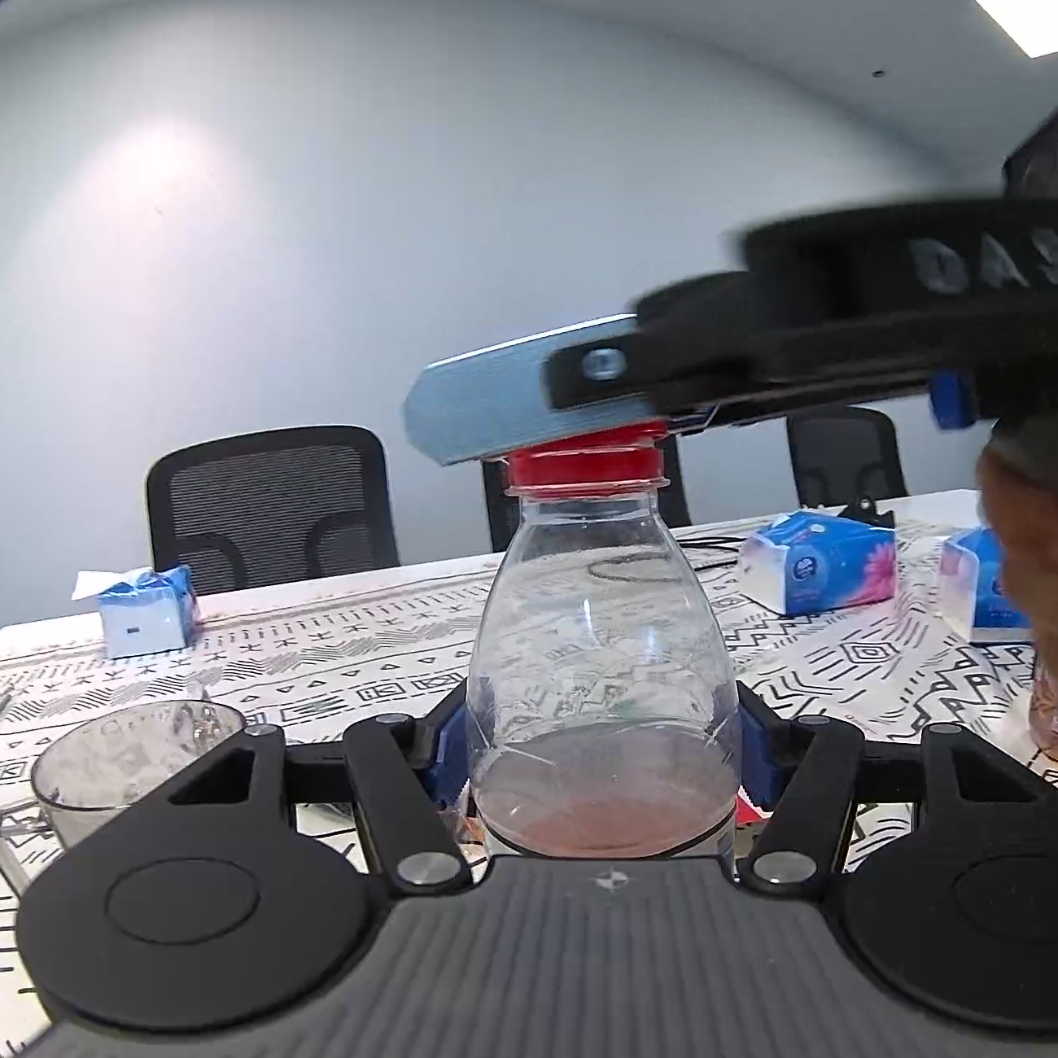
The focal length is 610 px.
Which way, right or left in the camera view, would the red cap at (619,461) need to slide to close the horizontal gap with the blue tissue pack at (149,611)? Answer: left
Rotate this picture by 180°. Which side is the bottle at (601,677) on relative to the blue tissue pack, left or right? Answer: left
If you moved each item into the custom-cut foam slot meant for the other, which would drop in easily, the blue tissue box at (809,563) or the red cap at (619,461)? Answer: the red cap
If a lidar swept both from the same distance, which of the blue tissue box at (809,563) or the red cap at (619,461) would it hit with more beams? Answer: the blue tissue box
